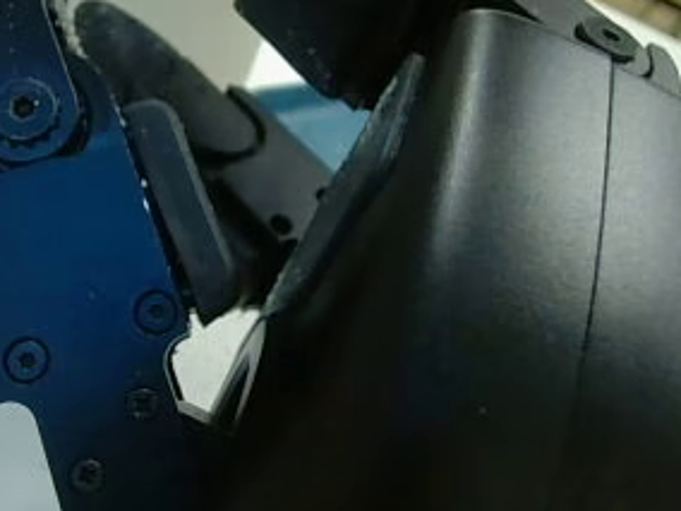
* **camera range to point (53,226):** 68 mm
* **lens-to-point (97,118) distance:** 68 mm
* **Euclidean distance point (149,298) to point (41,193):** 15 mm
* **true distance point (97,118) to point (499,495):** 48 mm
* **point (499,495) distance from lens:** 54 mm
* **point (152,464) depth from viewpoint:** 71 mm
